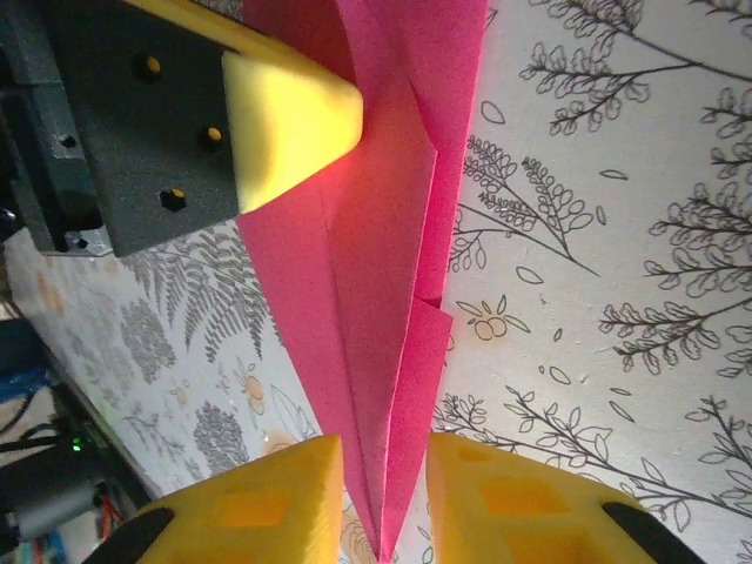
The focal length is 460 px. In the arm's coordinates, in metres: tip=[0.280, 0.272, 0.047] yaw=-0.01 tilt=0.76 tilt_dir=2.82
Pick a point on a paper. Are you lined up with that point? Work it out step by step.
Paper: at (337, 247)
Spot straight below the gripper: (477, 393)
Error right in the image ≈ -0.048 m
Error up in the image ≈ 0.035 m
Image right, in the arm's axes = (cos(yaw), sin(yaw)) = (cos(-0.01), sin(-0.01)) = (1.000, -0.010)
Image up, in the arm's axes = (-sin(yaw), cos(yaw)) = (0.010, 1.000)
Move = error right × image right + error up × image up = -0.048 × (1.000, -0.010) + 0.035 × (0.010, 1.000) = (-0.048, 0.035) m
Goal = tip + move = (0.280, 0.272) + (-0.048, 0.035) = (0.232, 0.307) m
Distance to move = √((-0.048)² + 0.035²) = 0.059 m
Lined up (within 0.02 m)? 0.059 ≥ 0.02, so no
